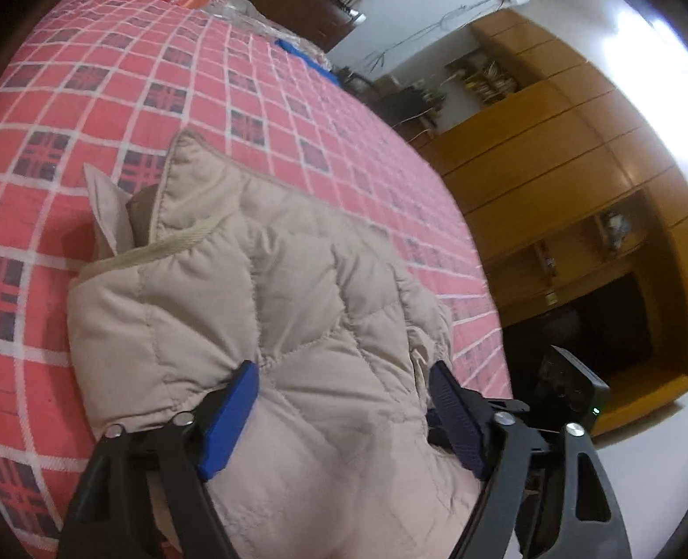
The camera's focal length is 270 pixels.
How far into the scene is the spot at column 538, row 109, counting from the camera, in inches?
51.3 in.

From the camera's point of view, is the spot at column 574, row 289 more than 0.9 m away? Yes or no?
Yes.

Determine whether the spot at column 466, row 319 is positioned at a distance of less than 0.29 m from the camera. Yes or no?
No.

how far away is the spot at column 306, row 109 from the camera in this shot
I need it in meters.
0.340 m.

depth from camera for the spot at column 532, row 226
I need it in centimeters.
138.6 cm.

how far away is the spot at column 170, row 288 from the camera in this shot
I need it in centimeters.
9.9 cm.

